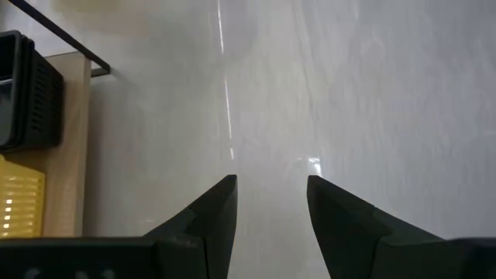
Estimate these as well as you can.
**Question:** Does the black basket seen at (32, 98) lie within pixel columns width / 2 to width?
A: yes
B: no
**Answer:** B

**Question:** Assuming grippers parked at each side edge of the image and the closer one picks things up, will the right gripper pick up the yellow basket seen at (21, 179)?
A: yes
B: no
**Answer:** B

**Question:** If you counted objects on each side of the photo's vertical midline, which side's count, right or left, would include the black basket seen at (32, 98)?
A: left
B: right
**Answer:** A

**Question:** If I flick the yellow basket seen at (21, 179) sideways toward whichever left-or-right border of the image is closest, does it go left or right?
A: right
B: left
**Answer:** B

